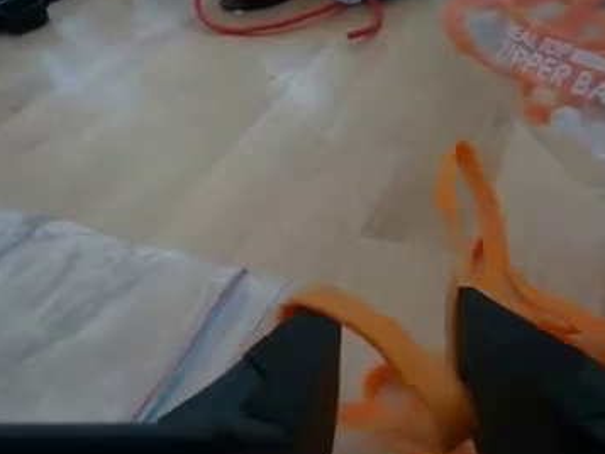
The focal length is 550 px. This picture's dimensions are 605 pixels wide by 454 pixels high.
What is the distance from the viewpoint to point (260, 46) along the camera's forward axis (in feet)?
1.22

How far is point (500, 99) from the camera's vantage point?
0.26 metres

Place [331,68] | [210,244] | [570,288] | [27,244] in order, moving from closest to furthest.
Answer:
1. [570,288]
2. [210,244]
3. [27,244]
4. [331,68]

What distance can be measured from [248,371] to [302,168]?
18.4 centimetres

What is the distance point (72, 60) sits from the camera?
0.42m

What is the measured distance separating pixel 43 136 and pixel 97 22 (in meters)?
0.20

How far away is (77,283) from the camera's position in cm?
22.1

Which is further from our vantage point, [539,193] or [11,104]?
[11,104]

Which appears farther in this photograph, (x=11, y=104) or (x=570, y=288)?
(x=11, y=104)

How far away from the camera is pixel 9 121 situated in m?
0.36

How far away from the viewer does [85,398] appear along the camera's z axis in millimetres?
177

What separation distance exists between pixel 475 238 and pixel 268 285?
2.96 inches

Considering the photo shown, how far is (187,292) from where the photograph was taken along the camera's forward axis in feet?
0.67

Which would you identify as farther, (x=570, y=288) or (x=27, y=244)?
(x=27, y=244)

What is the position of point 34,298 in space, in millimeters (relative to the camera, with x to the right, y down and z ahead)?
(-102, 27, 219)

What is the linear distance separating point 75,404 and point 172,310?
4.1cm

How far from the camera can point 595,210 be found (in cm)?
19.0

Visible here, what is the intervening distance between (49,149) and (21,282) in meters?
0.11

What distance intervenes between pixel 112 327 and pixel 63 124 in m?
0.18

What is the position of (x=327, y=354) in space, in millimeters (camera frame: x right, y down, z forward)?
(4, 20, 85)

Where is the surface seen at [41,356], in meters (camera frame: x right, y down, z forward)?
(-0.088, 0.044, 0.195)

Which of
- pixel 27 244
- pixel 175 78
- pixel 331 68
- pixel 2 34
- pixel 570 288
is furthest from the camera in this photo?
pixel 2 34

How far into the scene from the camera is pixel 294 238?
214 millimetres
